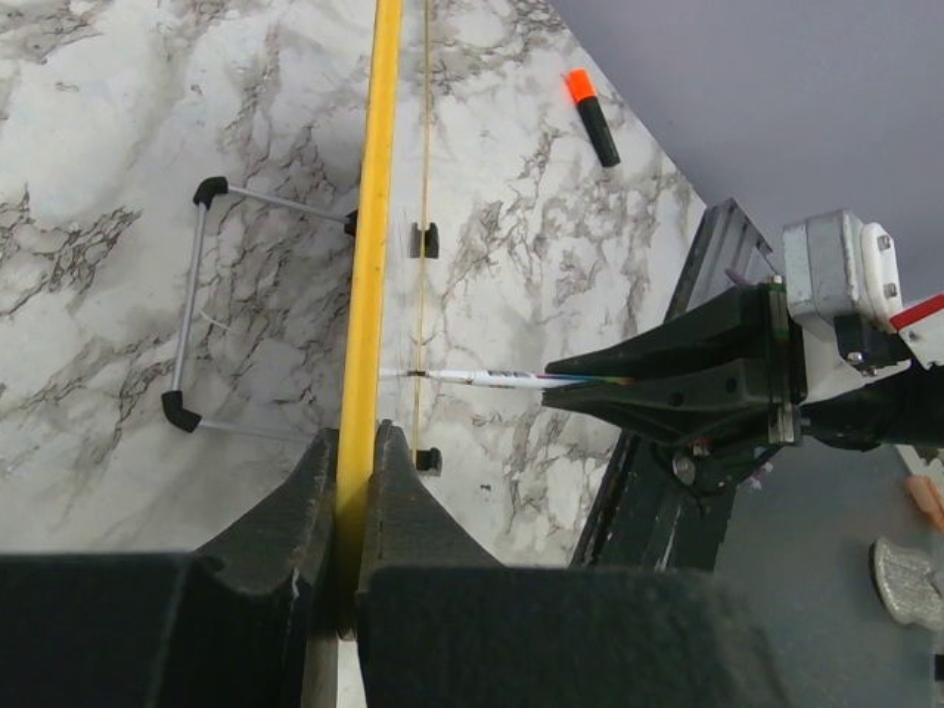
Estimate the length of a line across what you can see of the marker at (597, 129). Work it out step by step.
Actual span ≈ 10.7 cm
Edges: (575, 71), (611, 165)
Span in the image = √((611 - 575)² + (165 - 71)²) = 101 px
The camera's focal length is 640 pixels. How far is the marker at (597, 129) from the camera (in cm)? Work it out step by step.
Distance = focal length × actual span / span in the image = 640 × 10.7 / 101 = 67.8 cm
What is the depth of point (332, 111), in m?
0.471
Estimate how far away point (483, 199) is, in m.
0.537
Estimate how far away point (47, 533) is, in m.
0.295
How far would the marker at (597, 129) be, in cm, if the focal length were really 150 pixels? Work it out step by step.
Distance = focal length × actual span / span in the image = 150 × 10.7 / 101 = 15.9 cm
